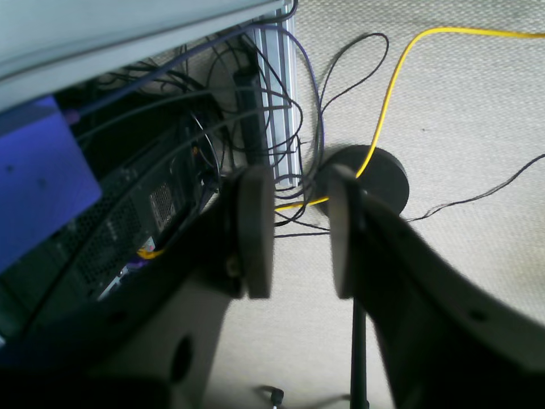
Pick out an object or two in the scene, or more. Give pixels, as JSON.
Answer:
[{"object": "yellow cable", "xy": [388, 95]}]

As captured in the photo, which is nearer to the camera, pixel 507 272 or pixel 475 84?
pixel 475 84

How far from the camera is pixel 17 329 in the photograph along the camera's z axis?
0.337m

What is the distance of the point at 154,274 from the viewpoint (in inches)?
2.90

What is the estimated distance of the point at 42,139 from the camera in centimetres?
12.8

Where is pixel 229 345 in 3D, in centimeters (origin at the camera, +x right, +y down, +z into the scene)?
(-17.7, 58.6, 131.5)

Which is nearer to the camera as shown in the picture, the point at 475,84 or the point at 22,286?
the point at 22,286

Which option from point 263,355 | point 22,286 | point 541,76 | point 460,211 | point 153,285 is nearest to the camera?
point 153,285

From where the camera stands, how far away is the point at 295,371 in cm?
133.7

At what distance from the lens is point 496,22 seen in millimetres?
482

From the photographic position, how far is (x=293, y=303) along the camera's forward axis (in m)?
1.053

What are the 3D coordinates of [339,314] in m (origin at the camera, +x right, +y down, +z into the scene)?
(0.229, 0.371, 1.034)

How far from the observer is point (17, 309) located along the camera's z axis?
0.331m

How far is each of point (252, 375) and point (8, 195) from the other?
155.2 cm

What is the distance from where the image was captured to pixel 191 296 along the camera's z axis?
0.241 feet

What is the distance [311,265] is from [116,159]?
612 millimetres

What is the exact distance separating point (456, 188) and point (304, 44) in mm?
456

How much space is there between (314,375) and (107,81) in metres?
1.293
